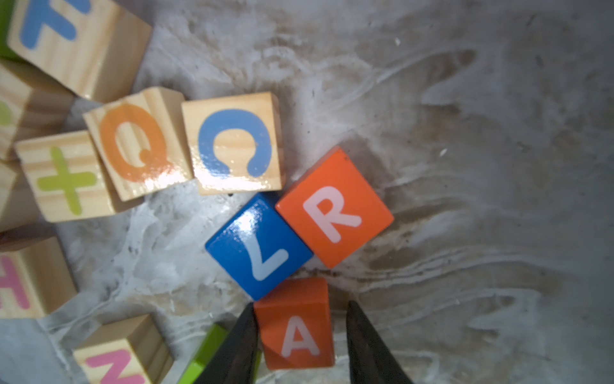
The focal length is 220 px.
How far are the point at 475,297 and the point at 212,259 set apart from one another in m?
0.116

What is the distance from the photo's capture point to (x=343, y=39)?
74 millimetres

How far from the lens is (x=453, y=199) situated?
0.084m

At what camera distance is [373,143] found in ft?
0.266

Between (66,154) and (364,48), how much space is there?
109 mm

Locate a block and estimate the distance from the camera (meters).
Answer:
(299, 332), 0.085 meters

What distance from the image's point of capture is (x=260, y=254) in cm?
7.8

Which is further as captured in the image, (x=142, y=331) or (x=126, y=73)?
(x=142, y=331)

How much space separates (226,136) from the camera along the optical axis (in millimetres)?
70

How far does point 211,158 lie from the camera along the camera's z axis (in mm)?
72

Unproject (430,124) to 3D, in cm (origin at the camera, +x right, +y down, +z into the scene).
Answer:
(4.7, -2.2, 7.8)

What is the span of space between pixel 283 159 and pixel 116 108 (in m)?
0.056

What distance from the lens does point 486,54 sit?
72 mm

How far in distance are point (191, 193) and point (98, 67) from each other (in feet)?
0.155

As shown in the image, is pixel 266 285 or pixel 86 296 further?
pixel 86 296

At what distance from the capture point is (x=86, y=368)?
0.098 m

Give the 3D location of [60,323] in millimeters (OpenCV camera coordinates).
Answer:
(-126, 64, 112)
